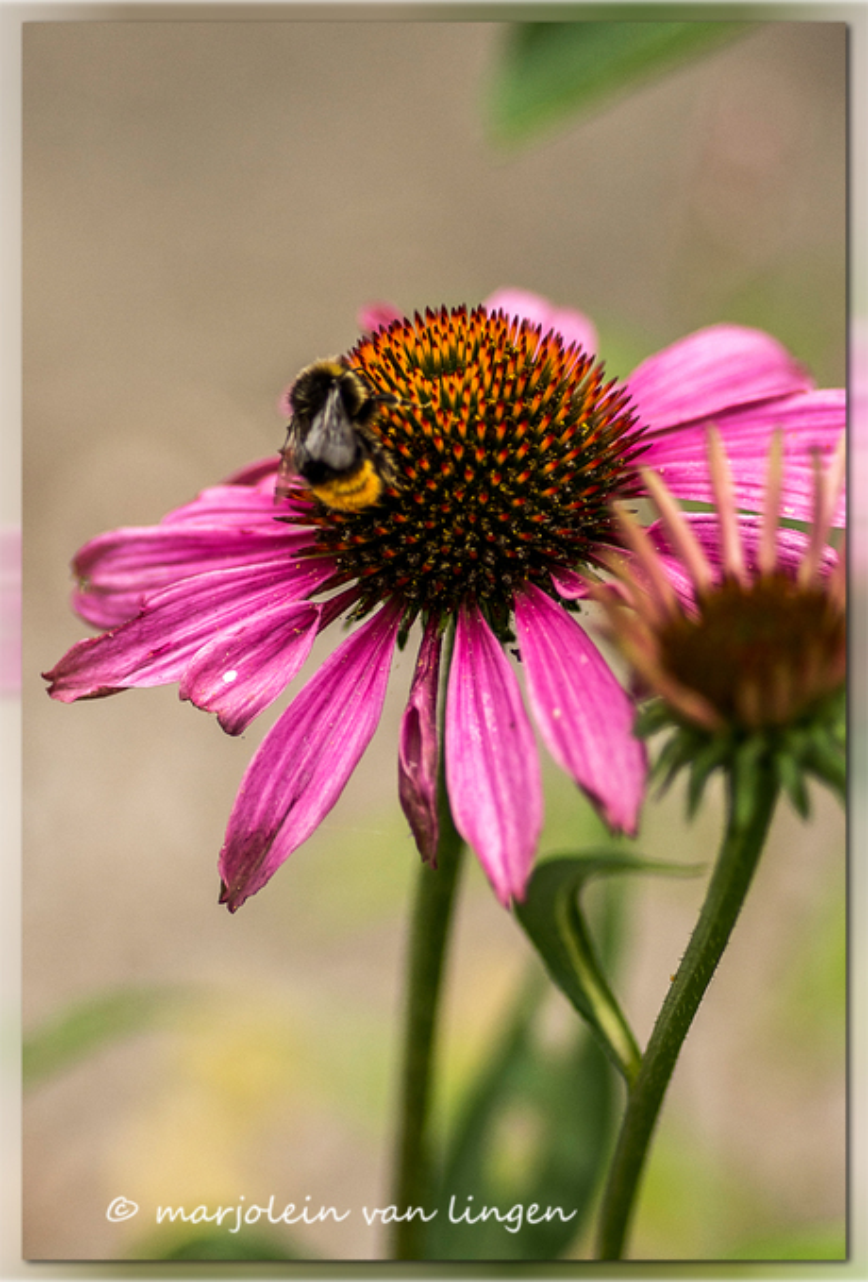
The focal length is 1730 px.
**Question:** distance from camera to the second coneflower at (438, 569)?
[A] 4 in [B] 7 in
**Answer:** B

**Question:** Check whether the width of the spiny disc floret at (482, 463) is under 2 in.
[A] Yes [B] No
**Answer:** A

**Question:** How far away does the spiny disc floret at (482, 463) sit from the point where this was shot?
[A] 15 in [B] 2 in [C] 7 in [D] 3 in
**Answer:** C

